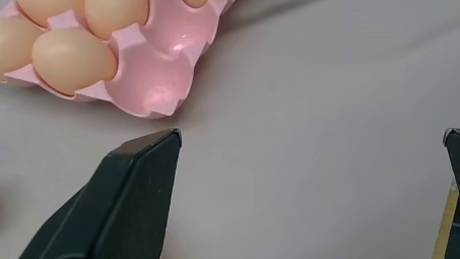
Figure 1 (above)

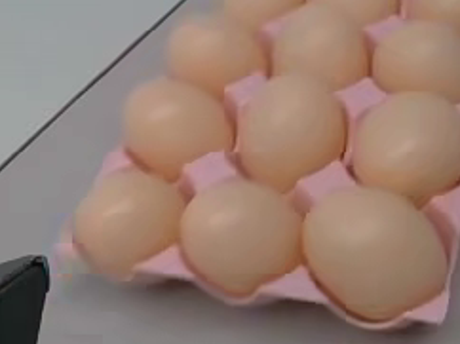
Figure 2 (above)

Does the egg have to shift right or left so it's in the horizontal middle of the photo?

left

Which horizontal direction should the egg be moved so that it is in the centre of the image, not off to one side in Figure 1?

right

